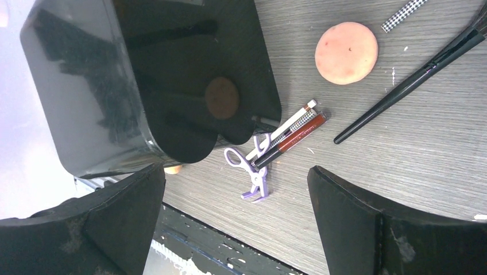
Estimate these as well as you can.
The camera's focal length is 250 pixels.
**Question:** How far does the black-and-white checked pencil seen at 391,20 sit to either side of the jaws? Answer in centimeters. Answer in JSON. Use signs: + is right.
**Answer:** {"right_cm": 13.7}

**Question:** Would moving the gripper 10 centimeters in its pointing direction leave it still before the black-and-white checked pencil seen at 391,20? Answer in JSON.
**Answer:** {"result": true}

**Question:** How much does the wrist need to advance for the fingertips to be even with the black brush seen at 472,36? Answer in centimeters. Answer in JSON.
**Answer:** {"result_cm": 10.1}

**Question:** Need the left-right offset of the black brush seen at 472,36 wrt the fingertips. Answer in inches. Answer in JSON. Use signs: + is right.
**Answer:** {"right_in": 7.2}

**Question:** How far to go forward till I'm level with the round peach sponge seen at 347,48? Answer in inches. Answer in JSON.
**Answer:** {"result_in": 5.4}

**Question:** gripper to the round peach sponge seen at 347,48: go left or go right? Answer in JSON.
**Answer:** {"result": "right"}

